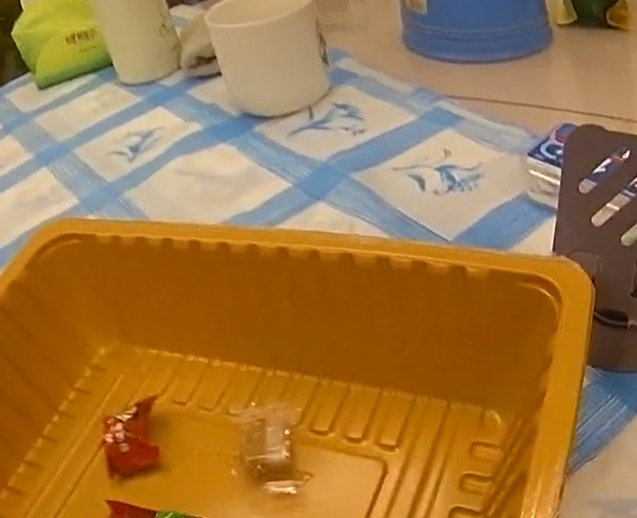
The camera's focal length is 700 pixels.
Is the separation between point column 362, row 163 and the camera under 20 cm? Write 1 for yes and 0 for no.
0
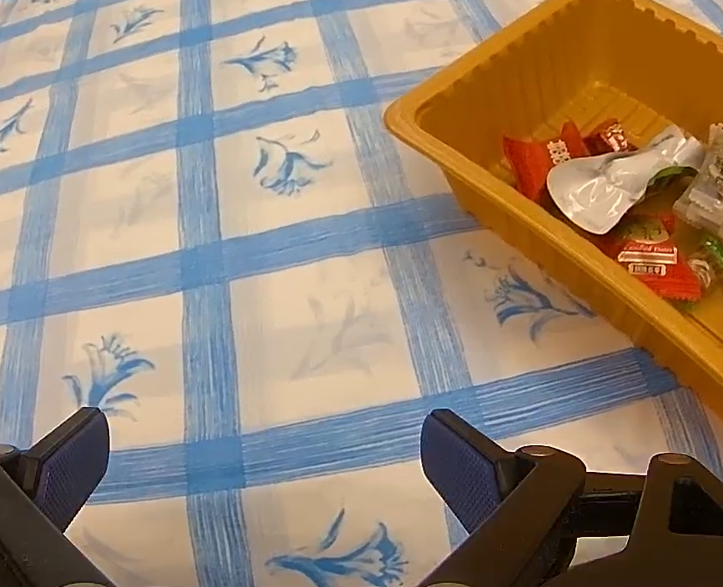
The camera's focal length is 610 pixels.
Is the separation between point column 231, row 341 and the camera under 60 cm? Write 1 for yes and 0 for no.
1
